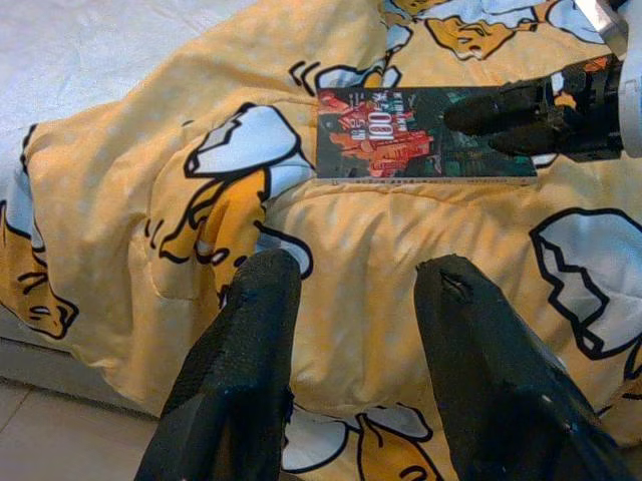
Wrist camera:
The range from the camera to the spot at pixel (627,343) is 0.318 meters.
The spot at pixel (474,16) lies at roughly 0.627 meters from the camera.
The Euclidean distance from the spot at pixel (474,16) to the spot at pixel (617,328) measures 0.522 meters.
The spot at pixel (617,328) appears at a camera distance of 0.316 meters.
